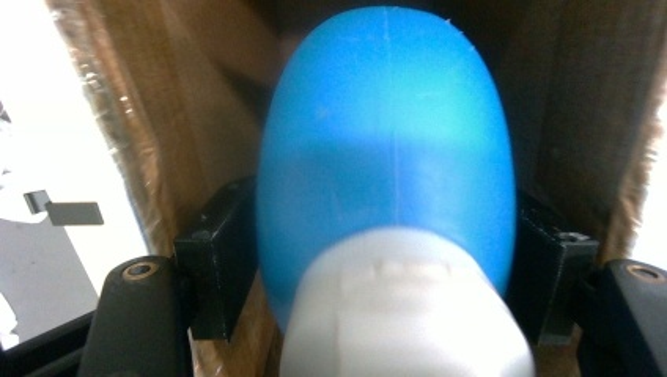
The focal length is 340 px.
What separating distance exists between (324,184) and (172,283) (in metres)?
0.032

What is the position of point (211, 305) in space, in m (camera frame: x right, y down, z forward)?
(-0.025, 0.023, 0.068)

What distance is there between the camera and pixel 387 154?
61mm

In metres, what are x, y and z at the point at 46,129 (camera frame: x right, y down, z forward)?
(-0.210, -0.043, 0.247)

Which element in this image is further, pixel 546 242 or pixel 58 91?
pixel 58 91

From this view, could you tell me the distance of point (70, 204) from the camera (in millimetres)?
274

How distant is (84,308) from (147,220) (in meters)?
1.414

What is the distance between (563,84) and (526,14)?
29 millimetres

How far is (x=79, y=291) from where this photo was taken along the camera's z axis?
43.96 inches

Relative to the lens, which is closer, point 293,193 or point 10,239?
point 293,193

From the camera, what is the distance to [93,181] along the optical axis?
0.262m

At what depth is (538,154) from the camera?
0.304ft

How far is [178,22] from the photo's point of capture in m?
0.084

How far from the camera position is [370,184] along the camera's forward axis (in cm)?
6.1

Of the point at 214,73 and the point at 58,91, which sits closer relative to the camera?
the point at 214,73

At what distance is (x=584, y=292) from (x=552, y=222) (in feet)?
0.047

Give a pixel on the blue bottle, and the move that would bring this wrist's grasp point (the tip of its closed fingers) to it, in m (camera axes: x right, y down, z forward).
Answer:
(386, 150), offset (0.000, -0.014, -0.053)

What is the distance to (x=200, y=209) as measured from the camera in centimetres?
8.1
